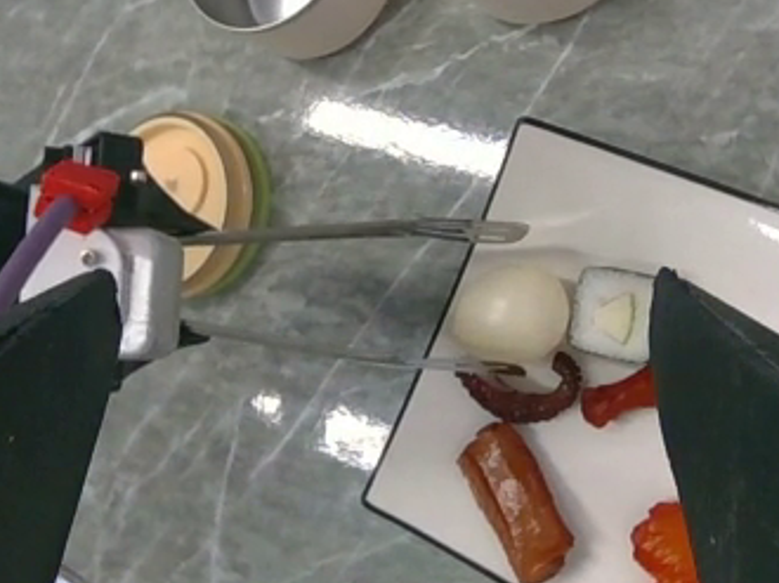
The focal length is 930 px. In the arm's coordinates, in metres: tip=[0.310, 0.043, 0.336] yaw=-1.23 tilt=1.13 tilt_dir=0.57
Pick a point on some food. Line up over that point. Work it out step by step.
Food: pixel (506, 480)
Where the gripper would land: (716, 344)
Gap right in the image: about -0.096 m
Gap up in the image: about -0.062 m
Image right, in the arm's axes = (cos(yaw), sin(yaw)) = (cos(-1.23), sin(-1.23)) = (0.334, -0.942)
Image up, in the arm's axes = (-sin(yaw), cos(yaw)) = (0.942, 0.334)
Move = gap right * image right + gap up * image up = -0.096 * (0.334, -0.942) + (-0.062) * (0.942, 0.334) = (-0.090, 0.070) m
Target = tip + move = (0.310, 0.043) + (-0.090, 0.070) = (0.220, 0.113) m
Distance to move = sqrt((-0.090)^2 + 0.070^2) = 0.114 m
Already lined up (within 0.02 m)? 0.114 >= 0.02, so no
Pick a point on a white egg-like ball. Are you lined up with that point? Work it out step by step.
White egg-like ball: pixel (513, 312)
Where the gripper would land: (716, 344)
Gap right in the image: about -0.083 m
Gap up in the image: about 0.015 m
Image right, in the arm's axes = (cos(yaw), sin(yaw)) = (cos(-1.23), sin(-1.23)) = (0.334, -0.942)
Image up, in the arm's axes = (-sin(yaw), cos(yaw)) = (0.942, 0.334)
Move = gap right * image right + gap up * image up = -0.083 * (0.334, -0.942) + 0.015 * (0.942, 0.334) = (-0.014, 0.083) m
Target = tip + move = (0.310, 0.043) + (-0.014, 0.083) = (0.296, 0.126) m
Distance to move = sqrt((-0.014)^2 + 0.083^2) = 0.084 m
Lined up (within 0.02 m)? 0.084 >= 0.02, so no
